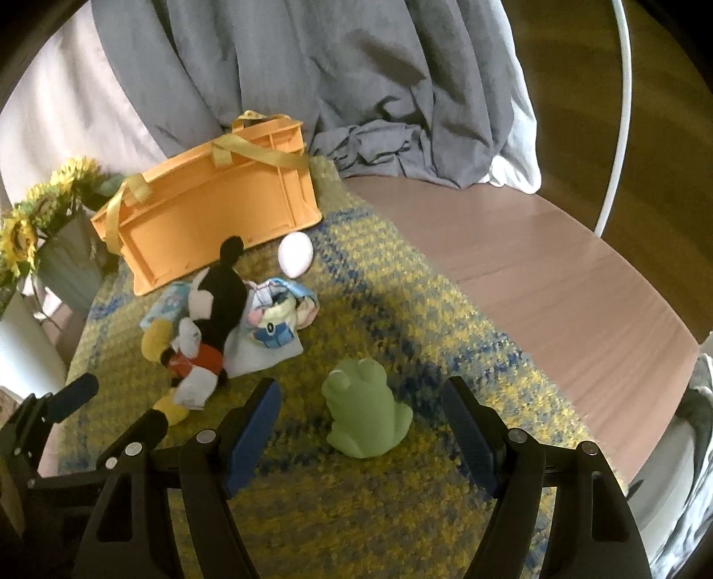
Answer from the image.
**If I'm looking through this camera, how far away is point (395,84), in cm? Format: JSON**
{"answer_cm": 37.7}

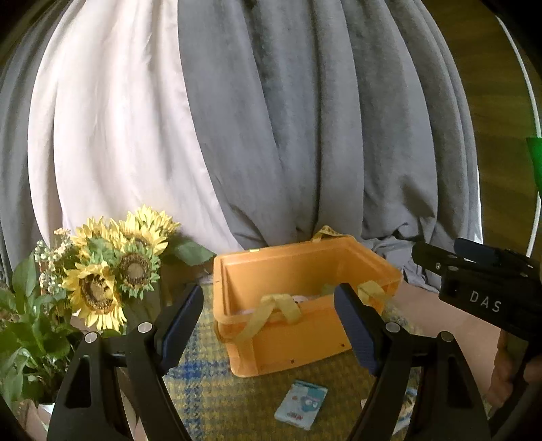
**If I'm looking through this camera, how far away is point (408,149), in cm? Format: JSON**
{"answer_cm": 35.4}

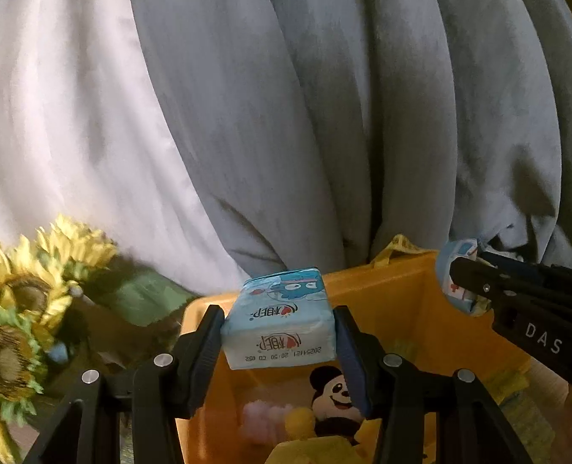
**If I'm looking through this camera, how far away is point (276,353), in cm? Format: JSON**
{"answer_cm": 10.6}

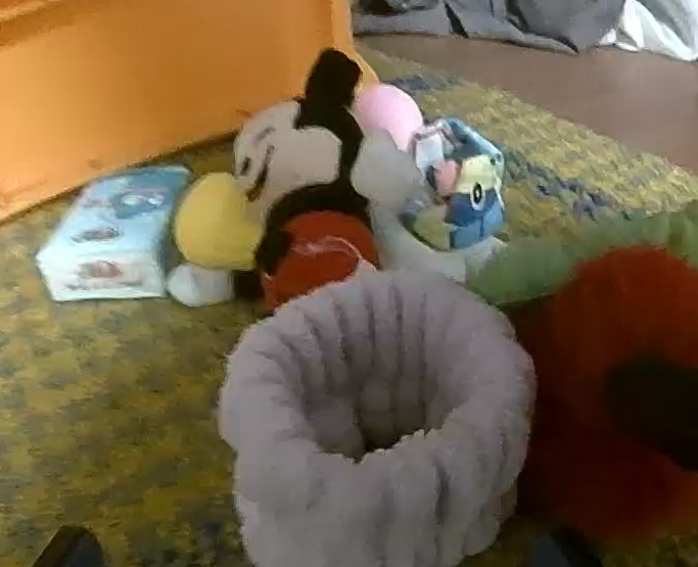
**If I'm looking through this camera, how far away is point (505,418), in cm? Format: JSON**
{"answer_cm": 12.5}

